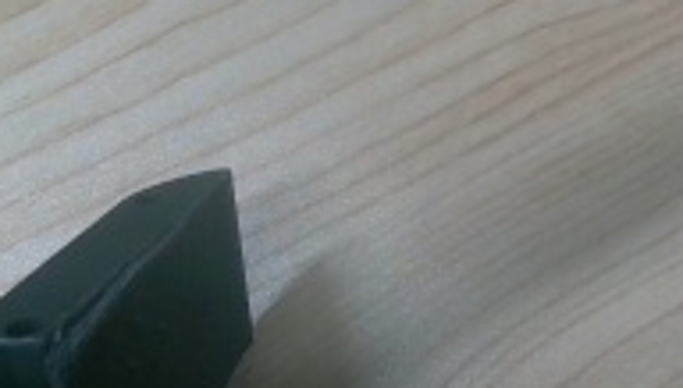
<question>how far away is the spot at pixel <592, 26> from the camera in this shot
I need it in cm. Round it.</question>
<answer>About 13 cm</answer>
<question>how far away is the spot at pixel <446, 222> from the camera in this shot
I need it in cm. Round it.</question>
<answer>About 12 cm</answer>
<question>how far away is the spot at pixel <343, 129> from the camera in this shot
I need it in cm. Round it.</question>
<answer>About 13 cm</answer>
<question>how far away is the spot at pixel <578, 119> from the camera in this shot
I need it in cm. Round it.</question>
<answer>About 12 cm</answer>
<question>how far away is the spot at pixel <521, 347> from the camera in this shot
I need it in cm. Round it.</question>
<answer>About 11 cm</answer>
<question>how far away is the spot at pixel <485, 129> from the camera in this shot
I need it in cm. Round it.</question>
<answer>About 12 cm</answer>
